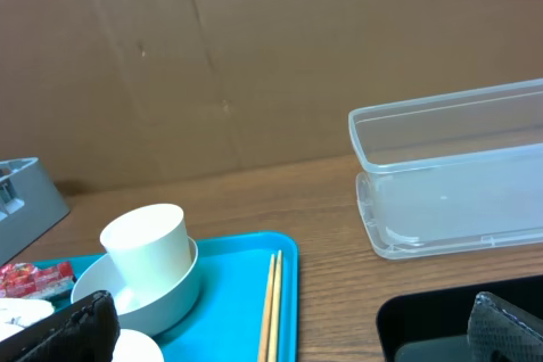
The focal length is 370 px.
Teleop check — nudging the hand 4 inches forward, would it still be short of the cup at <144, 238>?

Yes

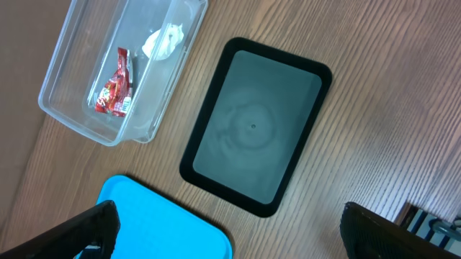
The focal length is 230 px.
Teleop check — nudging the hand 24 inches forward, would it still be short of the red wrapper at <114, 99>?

No

